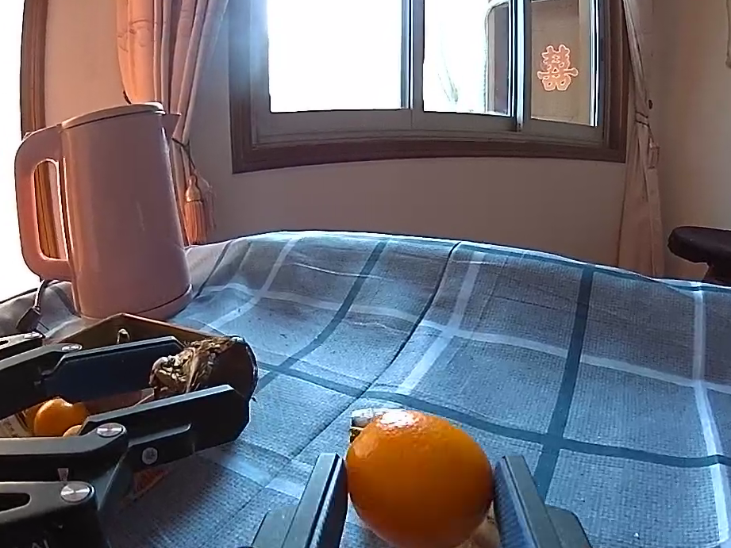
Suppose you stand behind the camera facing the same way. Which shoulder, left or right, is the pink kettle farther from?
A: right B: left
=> A
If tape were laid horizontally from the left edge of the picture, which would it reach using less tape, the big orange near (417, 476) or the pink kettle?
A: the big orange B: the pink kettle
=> B
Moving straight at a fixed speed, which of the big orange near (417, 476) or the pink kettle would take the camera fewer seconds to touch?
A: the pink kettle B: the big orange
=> B
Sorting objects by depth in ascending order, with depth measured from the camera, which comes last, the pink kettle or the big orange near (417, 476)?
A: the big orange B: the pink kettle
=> B
